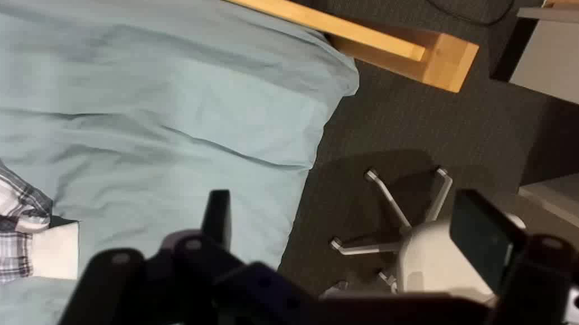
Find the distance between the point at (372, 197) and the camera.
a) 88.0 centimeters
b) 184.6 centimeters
b
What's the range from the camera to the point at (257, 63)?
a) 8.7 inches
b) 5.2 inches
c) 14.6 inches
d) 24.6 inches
d
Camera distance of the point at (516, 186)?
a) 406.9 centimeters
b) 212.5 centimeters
b
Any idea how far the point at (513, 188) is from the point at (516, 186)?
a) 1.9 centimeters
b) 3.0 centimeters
a
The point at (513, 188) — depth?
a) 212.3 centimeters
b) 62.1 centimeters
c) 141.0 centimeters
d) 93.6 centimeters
a
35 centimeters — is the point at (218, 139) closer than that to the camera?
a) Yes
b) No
b
